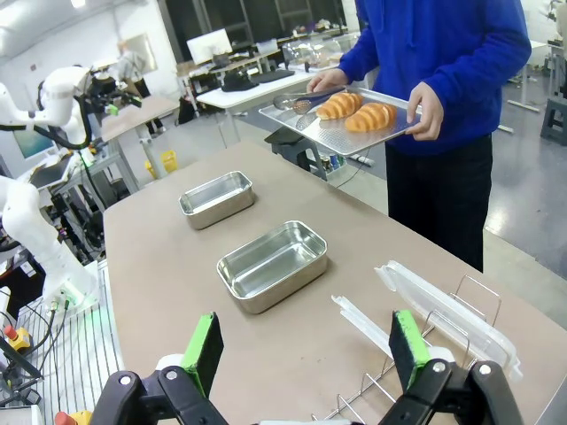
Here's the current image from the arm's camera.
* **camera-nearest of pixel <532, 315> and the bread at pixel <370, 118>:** pixel <532, 315>
